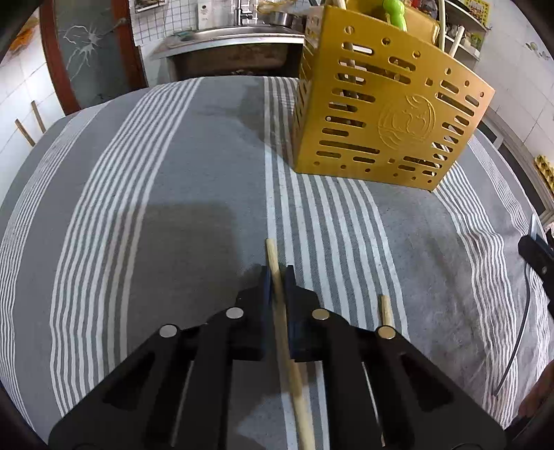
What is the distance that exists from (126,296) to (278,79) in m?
0.314

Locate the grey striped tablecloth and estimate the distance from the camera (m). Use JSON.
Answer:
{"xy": [173, 173], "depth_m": 0.156}

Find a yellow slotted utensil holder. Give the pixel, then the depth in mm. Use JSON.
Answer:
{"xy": [388, 118], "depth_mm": 120}

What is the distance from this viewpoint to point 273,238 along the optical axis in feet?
0.446

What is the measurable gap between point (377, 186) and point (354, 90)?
89mm

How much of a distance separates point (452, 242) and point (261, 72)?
887mm

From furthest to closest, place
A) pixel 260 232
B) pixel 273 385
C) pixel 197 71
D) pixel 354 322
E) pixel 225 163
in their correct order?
pixel 197 71 > pixel 225 163 > pixel 260 232 > pixel 354 322 > pixel 273 385

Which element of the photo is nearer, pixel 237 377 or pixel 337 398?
pixel 337 398

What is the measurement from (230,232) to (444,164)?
194 mm

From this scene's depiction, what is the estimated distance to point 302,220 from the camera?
0.144 meters

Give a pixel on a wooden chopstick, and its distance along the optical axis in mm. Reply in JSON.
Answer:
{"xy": [274, 263], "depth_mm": 126}

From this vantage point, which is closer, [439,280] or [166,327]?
[166,327]

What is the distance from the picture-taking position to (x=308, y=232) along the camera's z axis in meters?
0.140

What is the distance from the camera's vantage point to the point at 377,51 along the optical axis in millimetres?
82

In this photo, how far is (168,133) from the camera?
18.3 cm

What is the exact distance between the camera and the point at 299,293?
9.6 cm

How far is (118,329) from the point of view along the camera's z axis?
0.301ft

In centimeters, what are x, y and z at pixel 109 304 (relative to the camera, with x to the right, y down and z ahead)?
(-10.8, 5.4, 9.9)

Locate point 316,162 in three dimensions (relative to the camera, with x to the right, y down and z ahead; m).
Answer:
(0.031, -0.046, 0.163)

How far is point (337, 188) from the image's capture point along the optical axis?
16.3cm
